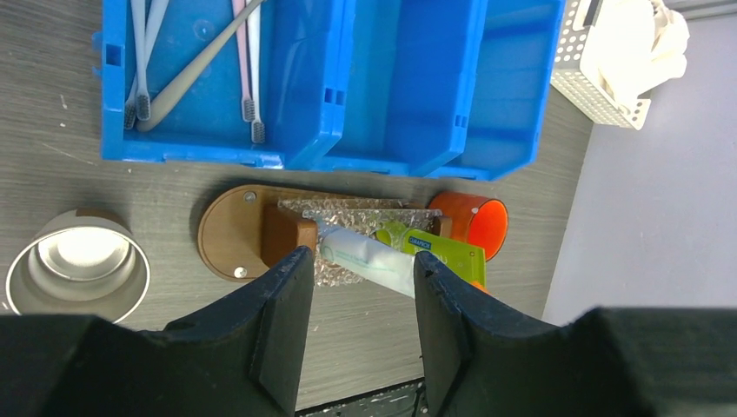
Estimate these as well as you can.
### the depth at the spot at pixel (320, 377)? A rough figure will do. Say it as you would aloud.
Fifty centimetres.

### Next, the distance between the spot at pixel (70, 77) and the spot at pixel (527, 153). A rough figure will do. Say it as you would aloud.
Forty-eight centimetres.

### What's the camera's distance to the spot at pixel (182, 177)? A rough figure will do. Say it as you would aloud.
Thirty-five centimetres.

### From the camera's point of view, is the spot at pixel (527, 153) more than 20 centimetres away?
Yes.

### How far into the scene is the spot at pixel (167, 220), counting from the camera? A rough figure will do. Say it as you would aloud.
Thirty-five centimetres.

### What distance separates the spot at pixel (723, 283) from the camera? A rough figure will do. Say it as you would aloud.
Sixty-three centimetres.

